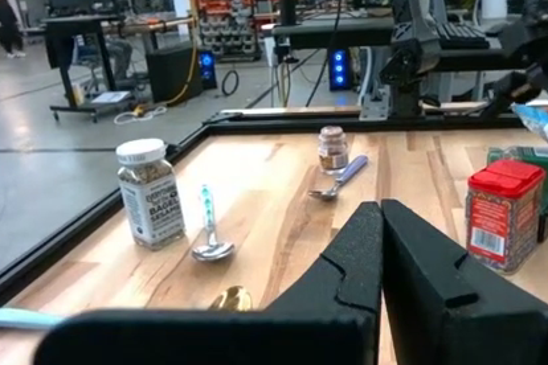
Q: Which edge of the light-blue handle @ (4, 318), right or left as the camera sees it, should a person grab to hold it at the end farthest from the gripper?
A: left
Q: To push the light-blue handle off the farther of the photo's left and right edges, which side of it do I poke, right or left?
A: left
